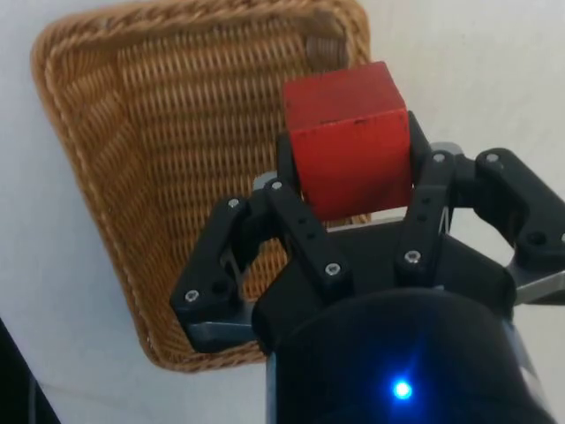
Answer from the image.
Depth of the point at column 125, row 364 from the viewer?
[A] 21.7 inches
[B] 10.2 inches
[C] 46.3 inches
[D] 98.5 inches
A
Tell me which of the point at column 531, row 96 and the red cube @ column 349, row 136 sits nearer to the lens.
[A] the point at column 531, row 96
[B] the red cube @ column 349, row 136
B
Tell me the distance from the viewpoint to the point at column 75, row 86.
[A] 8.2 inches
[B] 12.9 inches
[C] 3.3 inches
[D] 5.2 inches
B
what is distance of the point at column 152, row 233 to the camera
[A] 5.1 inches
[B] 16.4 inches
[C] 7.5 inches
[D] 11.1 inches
B
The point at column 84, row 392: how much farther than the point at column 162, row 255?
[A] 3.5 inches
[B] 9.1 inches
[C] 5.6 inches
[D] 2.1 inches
C
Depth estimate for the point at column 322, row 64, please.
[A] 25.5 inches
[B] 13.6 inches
B
